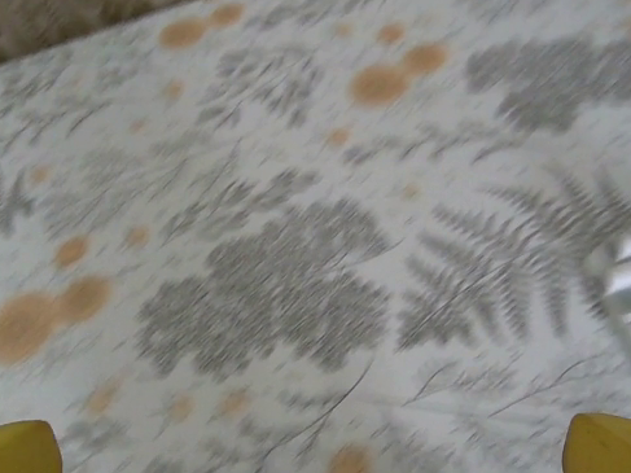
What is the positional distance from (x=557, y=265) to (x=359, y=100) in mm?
171

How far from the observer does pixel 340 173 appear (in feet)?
1.074

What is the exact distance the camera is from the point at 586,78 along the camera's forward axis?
33.8 centimetres

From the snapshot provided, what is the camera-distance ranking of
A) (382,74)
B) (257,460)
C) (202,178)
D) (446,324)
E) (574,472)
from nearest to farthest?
(574,472) → (257,460) → (446,324) → (202,178) → (382,74)

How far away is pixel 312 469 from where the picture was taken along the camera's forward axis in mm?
237

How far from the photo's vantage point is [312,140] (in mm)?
345

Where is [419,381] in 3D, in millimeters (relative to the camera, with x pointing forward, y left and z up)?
(252, -52, -73)

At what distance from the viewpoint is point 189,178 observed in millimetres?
344

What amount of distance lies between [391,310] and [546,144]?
146 millimetres

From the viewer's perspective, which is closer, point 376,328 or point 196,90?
point 376,328

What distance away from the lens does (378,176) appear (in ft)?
1.053

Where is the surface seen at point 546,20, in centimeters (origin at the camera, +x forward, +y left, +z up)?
(37.3, -16.7, 15.7)

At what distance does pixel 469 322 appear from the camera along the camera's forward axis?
0.264 metres

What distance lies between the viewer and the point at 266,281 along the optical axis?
294 millimetres

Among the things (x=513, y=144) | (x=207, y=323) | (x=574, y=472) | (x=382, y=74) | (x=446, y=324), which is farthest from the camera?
(x=382, y=74)

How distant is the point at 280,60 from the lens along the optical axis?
0.393m

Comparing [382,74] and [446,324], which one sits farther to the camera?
[382,74]

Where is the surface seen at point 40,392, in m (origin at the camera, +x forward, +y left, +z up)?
(0.278, 0.155, -0.088)

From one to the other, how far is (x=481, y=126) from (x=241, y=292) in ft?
0.609

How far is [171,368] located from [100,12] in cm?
34.2

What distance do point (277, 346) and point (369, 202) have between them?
0.104m

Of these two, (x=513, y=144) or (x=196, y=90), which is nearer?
(x=513, y=144)

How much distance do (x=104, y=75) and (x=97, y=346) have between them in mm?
240
